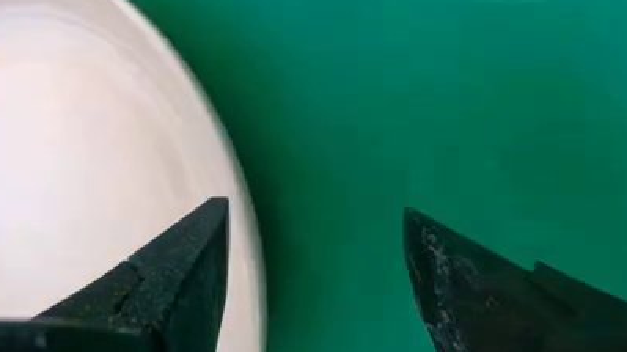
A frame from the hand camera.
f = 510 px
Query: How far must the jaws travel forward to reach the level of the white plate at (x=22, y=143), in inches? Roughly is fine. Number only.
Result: 3
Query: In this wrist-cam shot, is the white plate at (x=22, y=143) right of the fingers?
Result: no
